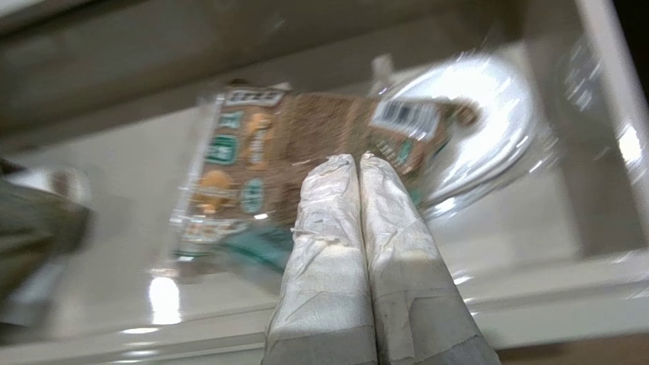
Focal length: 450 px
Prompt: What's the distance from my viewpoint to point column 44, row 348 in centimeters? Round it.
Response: 32

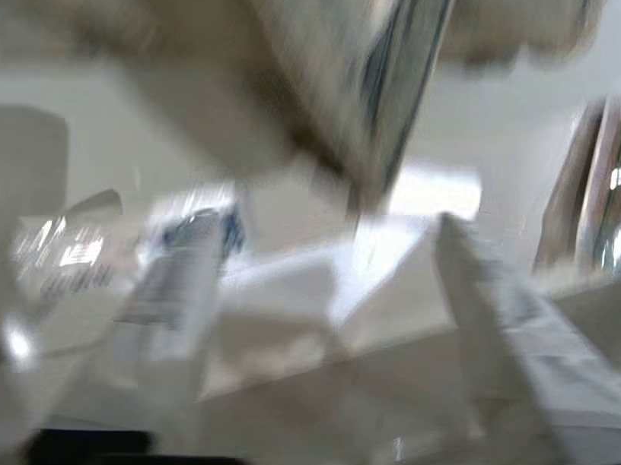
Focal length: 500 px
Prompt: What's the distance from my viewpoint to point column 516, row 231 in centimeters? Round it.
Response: 56

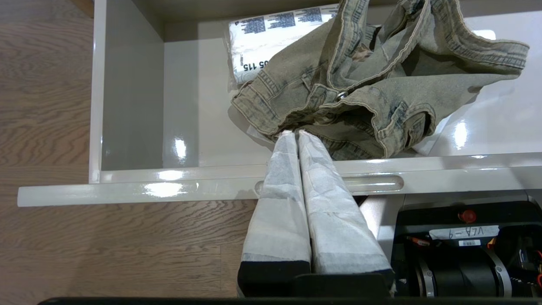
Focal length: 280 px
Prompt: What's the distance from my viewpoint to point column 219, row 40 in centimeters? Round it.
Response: 51

